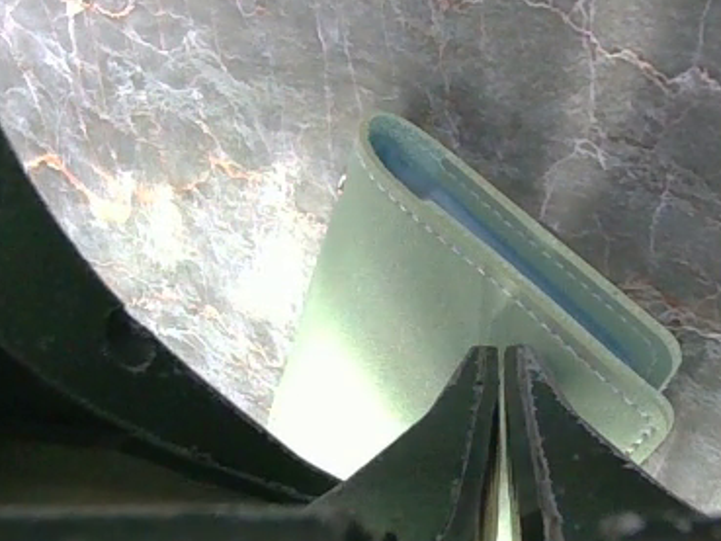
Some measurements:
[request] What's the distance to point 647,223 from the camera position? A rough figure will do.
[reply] 5 inches
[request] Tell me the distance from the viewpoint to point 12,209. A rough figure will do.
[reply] 4 inches
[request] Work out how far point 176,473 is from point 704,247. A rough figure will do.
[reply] 3 inches
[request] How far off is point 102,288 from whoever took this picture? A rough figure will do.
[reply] 5 inches
